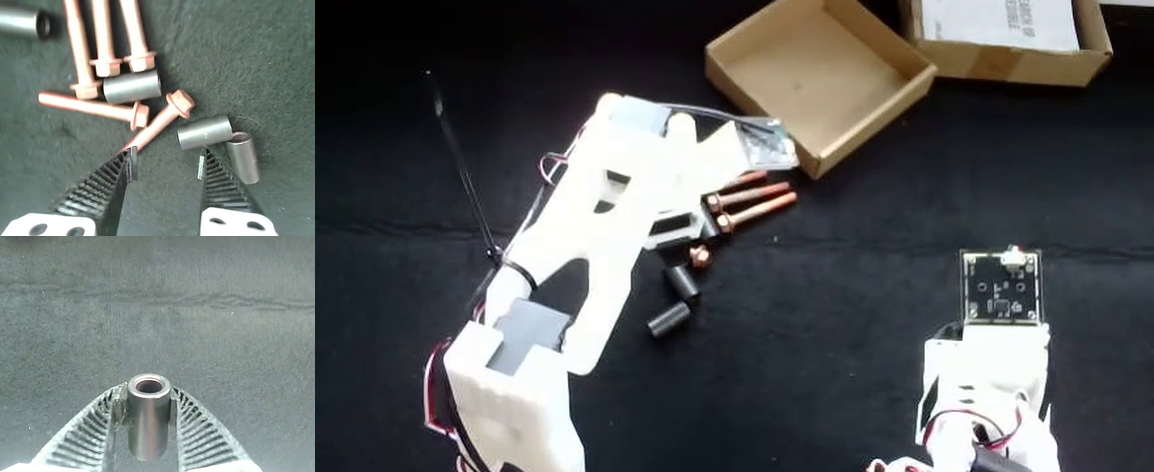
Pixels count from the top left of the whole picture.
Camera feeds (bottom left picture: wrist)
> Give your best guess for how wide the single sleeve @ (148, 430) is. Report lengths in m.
The single sleeve @ (148, 430): about 0.02 m.
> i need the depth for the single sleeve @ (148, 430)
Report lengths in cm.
Estimated at 12 cm.
